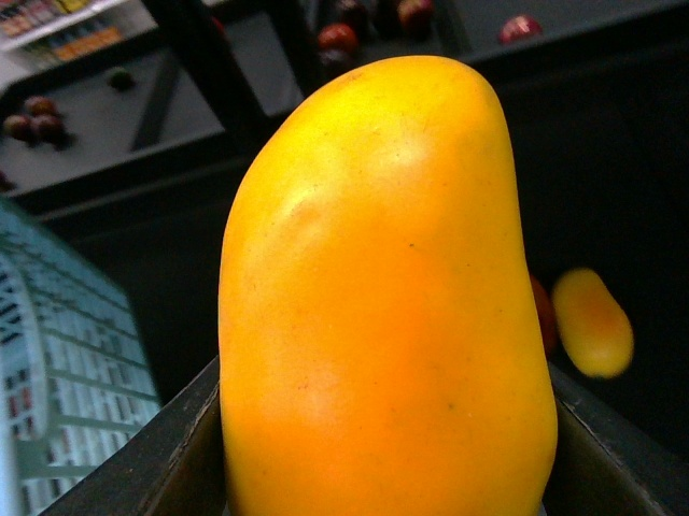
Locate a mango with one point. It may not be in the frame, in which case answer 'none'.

378,312

